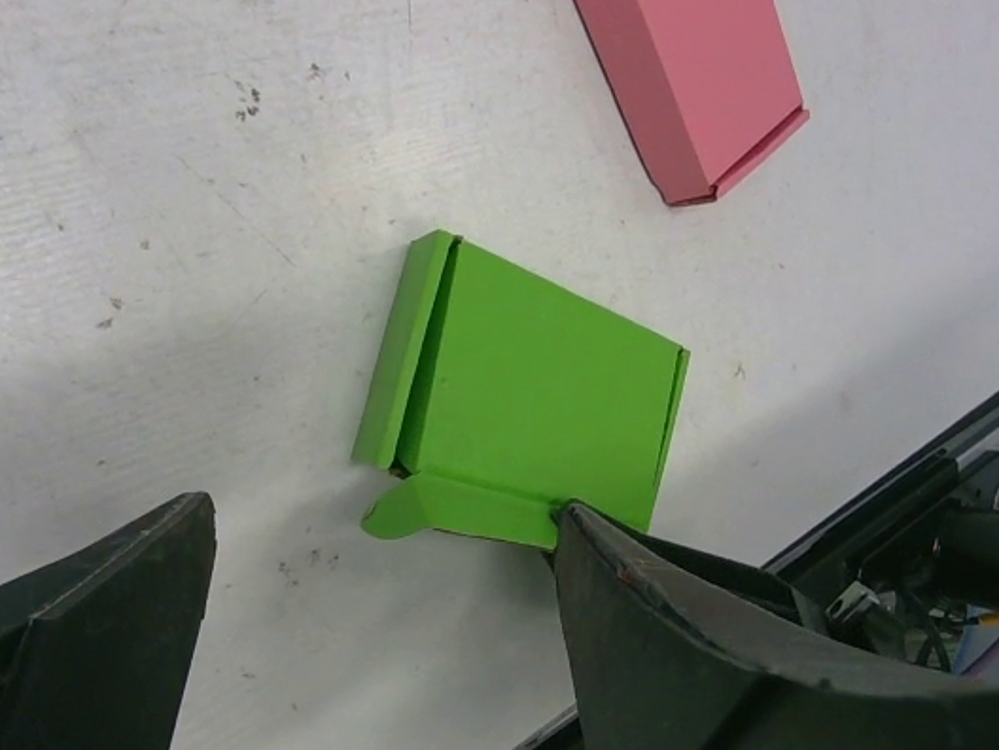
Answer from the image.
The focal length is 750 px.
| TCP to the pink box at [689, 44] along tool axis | 22 centimeters |
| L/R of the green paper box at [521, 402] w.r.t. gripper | right |
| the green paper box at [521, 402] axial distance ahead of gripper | 8 centimeters |
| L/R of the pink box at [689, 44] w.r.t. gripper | right |
